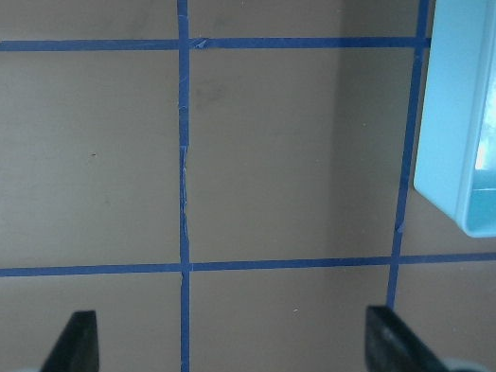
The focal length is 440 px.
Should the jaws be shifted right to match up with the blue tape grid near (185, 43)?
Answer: No
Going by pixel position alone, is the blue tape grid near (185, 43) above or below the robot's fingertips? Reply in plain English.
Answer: The blue tape grid near (185, 43) appears above the robot's fingertips in the image.
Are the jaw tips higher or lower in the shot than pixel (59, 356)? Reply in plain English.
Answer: The jaw tips are higher in the shot.
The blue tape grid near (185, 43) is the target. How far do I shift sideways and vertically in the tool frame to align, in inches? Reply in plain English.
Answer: In the gripper's own frame, pointing the fingers straight at the blue tape grid near (185, 43) calls for a shift of 0.9 in left and 5.5 in up.
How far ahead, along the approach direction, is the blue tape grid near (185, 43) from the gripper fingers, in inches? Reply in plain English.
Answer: To be level with the blue tape grid near (185, 43), the gripper must still advance 11.3 in.
